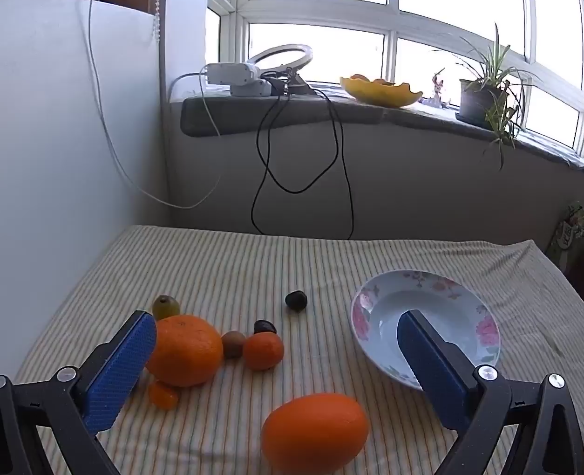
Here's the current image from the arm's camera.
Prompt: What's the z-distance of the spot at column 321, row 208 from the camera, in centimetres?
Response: The camera is 63.7 centimetres from the spot at column 321, row 208.

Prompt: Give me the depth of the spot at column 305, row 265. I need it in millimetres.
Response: The spot at column 305, row 265 sits about 398 millimetres away.

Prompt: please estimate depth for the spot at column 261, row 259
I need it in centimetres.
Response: 39.9 centimetres, roughly.

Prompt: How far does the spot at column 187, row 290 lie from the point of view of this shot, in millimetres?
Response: Approximately 337 millimetres.

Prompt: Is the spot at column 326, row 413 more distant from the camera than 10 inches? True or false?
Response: false

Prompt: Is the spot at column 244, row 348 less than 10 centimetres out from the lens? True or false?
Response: false

